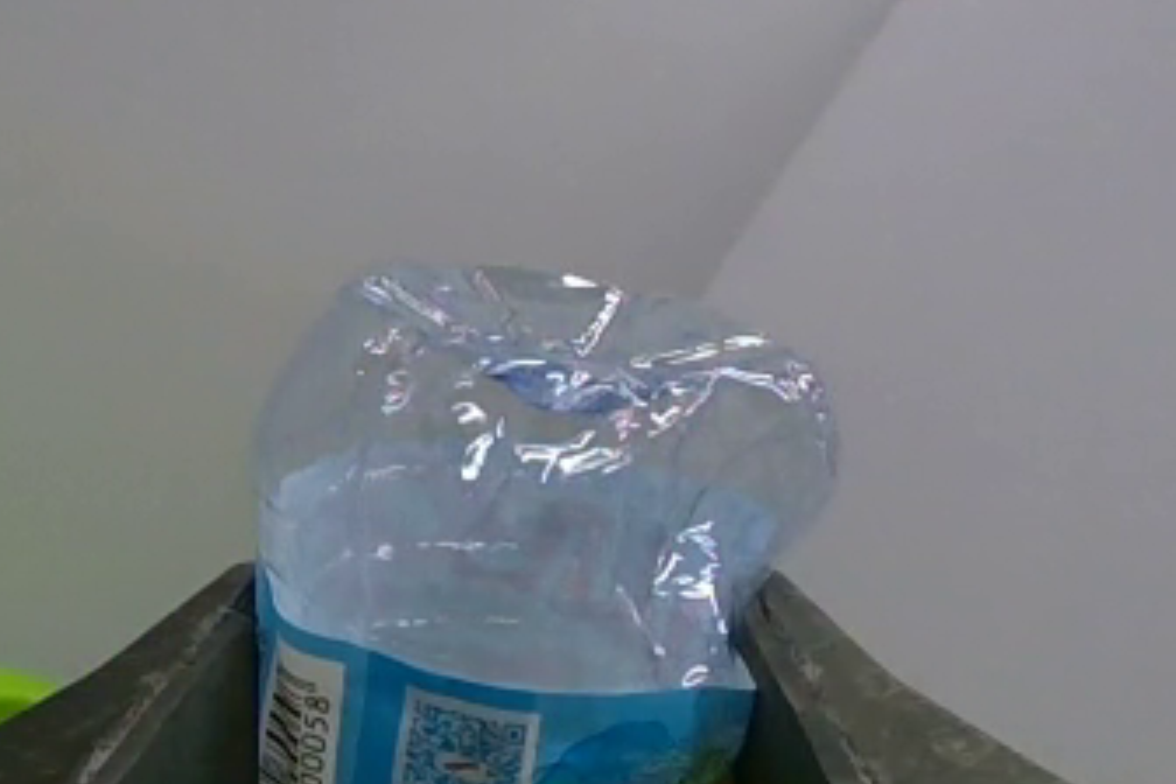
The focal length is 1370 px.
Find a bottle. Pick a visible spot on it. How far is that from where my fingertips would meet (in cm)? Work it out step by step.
Where the fingertips would meet: at (515, 600), depth ~ 14.9 cm
Bottle: at (533, 481), depth ~ 12.4 cm
Forward = object depth - fingertip depth = 12.4 - 14.9 = -2.5 cm
Right of the fingertips ~ 0.3 cm
Down from the fingertips ~ -1.3 cm
Straight-line distance = sqrt(forward**2 + right**2 + down**2) = sqrt((-2.5)**2 + 0.3**2 + (-1.3)**2) = 2.8 cm
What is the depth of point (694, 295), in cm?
73.3
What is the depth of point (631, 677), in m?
0.118
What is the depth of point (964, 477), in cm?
63.1
